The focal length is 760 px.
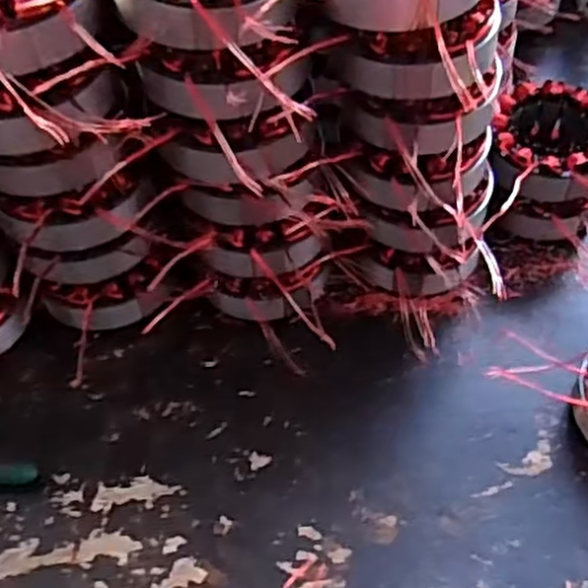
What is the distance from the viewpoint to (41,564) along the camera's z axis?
0.408 metres

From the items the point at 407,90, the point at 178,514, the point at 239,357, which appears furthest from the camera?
the point at 239,357

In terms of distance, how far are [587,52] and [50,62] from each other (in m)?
0.489

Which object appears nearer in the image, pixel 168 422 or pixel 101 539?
pixel 101 539

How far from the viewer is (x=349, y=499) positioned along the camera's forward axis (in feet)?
1.383

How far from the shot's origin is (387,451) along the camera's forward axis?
17.28 inches

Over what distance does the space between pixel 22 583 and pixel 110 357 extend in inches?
5.53

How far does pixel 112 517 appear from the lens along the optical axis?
1.386 feet

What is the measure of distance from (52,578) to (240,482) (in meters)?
0.105

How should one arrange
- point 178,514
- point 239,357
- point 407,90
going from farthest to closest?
point 239,357 > point 178,514 > point 407,90

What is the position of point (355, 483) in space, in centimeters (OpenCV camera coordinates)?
(3.5, 10.7, 42.7)

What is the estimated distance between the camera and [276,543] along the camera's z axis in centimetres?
40.9

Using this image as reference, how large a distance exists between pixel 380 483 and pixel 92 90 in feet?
0.831

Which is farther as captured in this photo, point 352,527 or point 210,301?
point 210,301

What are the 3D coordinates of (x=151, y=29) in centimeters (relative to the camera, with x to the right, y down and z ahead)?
(-6.0, -11.3, 33.6)

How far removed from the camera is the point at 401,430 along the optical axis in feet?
1.466

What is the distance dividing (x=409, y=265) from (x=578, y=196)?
120 millimetres

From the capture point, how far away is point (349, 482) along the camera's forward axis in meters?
0.428

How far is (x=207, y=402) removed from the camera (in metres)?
0.465

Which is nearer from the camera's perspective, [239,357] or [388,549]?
[388,549]

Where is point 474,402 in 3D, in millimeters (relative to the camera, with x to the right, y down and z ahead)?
(110, 66, 457)

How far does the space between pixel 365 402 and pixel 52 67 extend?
0.813 feet

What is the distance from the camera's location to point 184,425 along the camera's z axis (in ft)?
1.493
